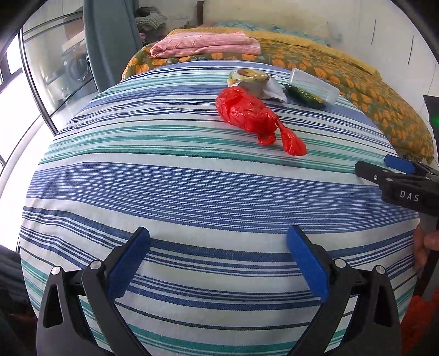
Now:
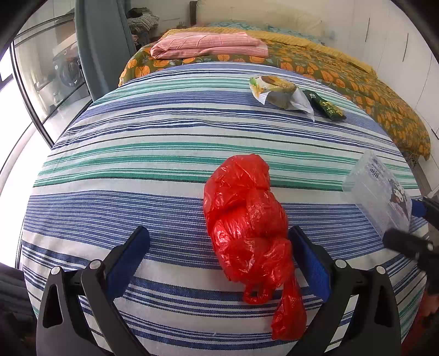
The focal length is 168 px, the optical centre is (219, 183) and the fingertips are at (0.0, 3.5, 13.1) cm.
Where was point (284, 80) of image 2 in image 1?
[260, 72]
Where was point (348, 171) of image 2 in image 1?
[322, 153]
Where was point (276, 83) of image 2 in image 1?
[249, 74]
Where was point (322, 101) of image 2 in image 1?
[300, 91]
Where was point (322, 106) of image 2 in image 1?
[300, 96]
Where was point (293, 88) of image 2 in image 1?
[265, 78]
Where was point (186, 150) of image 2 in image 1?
[158, 131]
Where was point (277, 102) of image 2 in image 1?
[251, 91]
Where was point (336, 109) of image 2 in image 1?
[314, 98]
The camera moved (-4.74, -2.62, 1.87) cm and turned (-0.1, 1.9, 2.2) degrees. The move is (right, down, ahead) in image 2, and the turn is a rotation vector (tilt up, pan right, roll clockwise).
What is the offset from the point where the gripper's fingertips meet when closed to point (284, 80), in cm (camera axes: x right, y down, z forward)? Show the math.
Same point in image 1: (260, 72)
Lens distortion: too large to triangulate
Depth ≈ 19.3 cm
Right of the camera ≈ 9.3 cm
Down from the camera ≈ -14.7 cm
From the fingertips = (right, down, depth) − fingertips = (9.3, -14.7, 19.3) − (0.0, 3.5, 13.1) = (9.3, -18.2, 6.2) cm
Is that point where the fingertips would close? no
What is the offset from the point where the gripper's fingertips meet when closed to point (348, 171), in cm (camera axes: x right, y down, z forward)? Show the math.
Same point in image 1: (322, 153)
Lens distortion: too large to triangulate
Depth ≈ 15.0 cm
Right of the camera ≈ 14.9 cm
Down from the camera ≈ -1.3 cm
From the fingertips = (right, down, depth) − fingertips = (14.9, -1.3, 15.0) − (0.0, 3.5, 13.1) = (14.9, -4.8, 1.9) cm
Is that point where the fingertips would close? no
